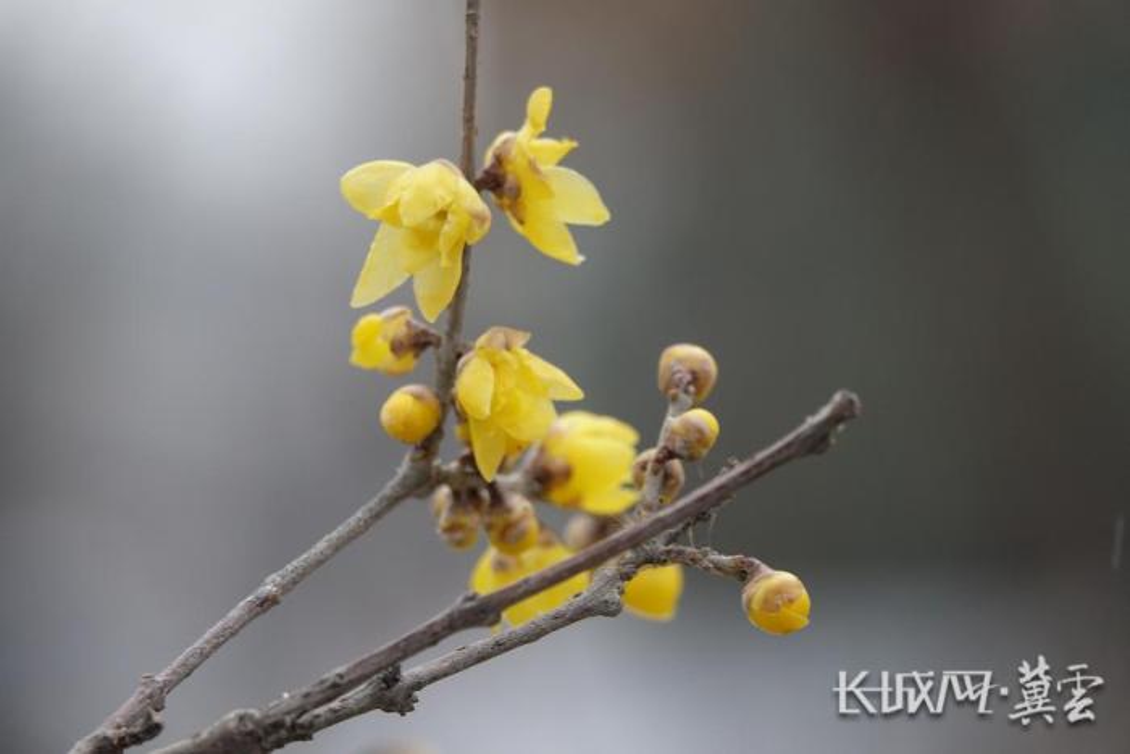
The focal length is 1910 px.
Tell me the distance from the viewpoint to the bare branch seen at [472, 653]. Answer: 223 mm
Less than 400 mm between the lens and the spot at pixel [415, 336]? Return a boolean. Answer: true
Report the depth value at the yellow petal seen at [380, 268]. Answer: 263 mm
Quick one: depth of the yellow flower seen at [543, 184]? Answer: 266 mm
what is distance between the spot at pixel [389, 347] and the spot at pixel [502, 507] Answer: 28 mm
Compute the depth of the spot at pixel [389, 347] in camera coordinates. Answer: 276 mm
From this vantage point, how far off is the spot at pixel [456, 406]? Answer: 265 mm
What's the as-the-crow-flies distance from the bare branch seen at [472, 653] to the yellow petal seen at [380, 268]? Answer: 64 mm
